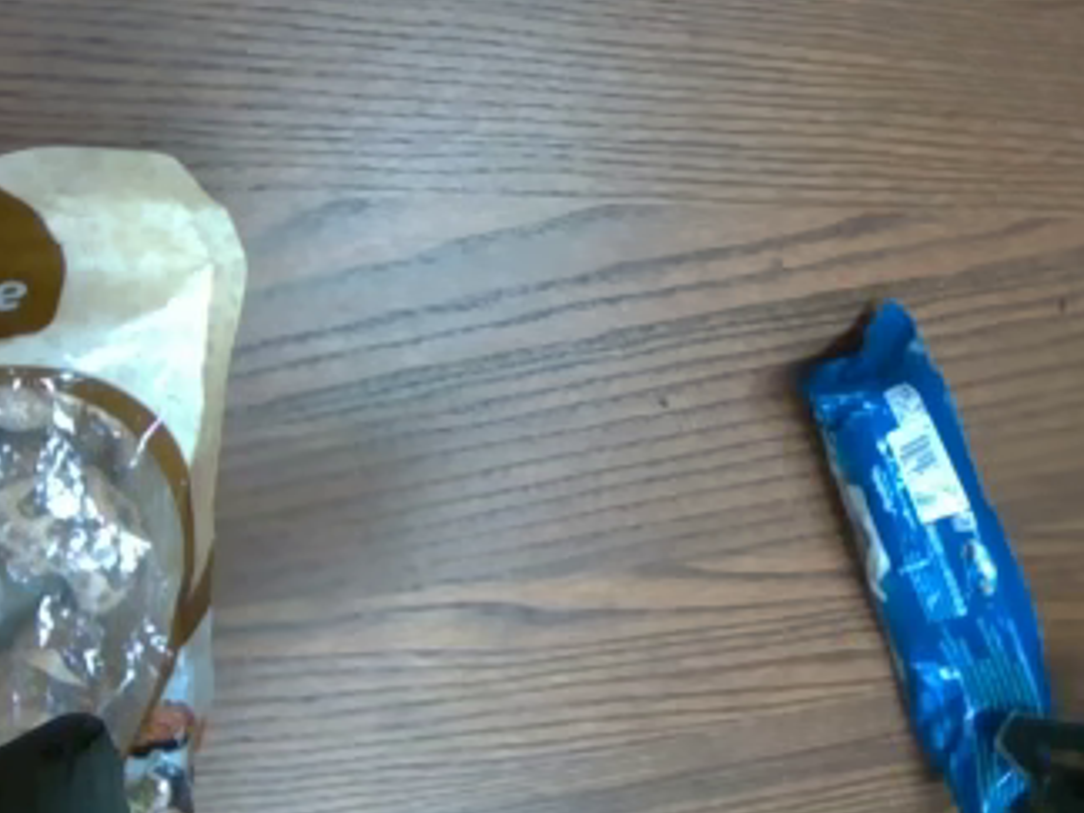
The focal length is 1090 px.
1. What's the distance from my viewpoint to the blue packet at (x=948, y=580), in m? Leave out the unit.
0.373
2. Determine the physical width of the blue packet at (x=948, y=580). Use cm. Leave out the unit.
4.9
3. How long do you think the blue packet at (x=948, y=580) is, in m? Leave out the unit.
0.178
